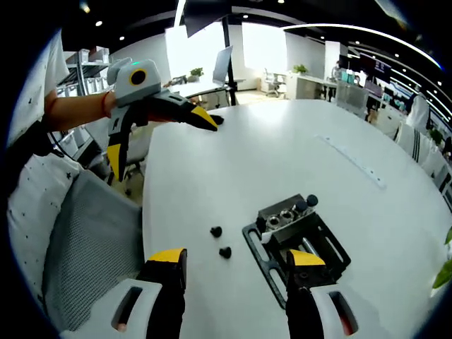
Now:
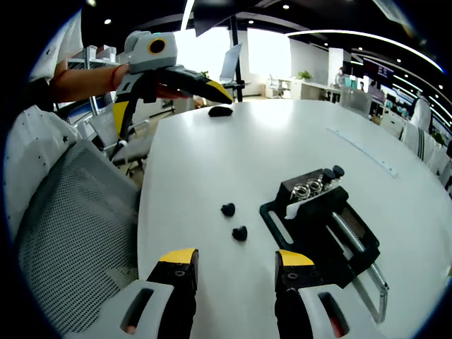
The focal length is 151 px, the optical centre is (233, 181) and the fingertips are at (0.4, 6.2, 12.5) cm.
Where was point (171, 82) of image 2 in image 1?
[159, 109]
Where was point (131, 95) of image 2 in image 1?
[122, 135]
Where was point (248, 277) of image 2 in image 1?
[233, 287]
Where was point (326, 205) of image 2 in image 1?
[298, 231]
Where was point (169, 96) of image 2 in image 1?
[159, 120]
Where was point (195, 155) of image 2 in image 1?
[189, 169]
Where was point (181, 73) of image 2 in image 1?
[167, 99]
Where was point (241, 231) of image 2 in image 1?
[226, 251]
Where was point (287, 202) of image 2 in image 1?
[263, 228]
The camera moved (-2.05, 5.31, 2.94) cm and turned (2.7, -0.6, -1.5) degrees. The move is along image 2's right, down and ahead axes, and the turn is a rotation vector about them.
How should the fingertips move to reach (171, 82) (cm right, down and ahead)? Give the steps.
Same point in image 1: (159, 109)
Lens distortion: too large to triangulate
Depth by eye ~ 18.6 cm
Right of the camera ~ -9.7 cm
Down from the camera ~ -15.6 cm
From the fingertips = (right, down, depth) - fingertips = (-9.7, -15.6, 18.6) - (0.4, 6.2, 12.5) = (-10.1, -21.8, 6.1) cm
Between the fingers? no
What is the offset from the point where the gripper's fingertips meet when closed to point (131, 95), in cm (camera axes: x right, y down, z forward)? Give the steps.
Same point in image 1: (122, 135)
Lens distortion: too large to triangulate
Depth by eye ~ 13.2 cm
Right of the camera ~ -12.6 cm
Down from the camera ~ -10.6 cm
From the fingertips = (right, down, depth) - fingertips = (-12.6, -10.6, 13.2) - (0.4, 6.2, 12.5) = (-13.0, -16.8, 0.7) cm
Between the fingers? no
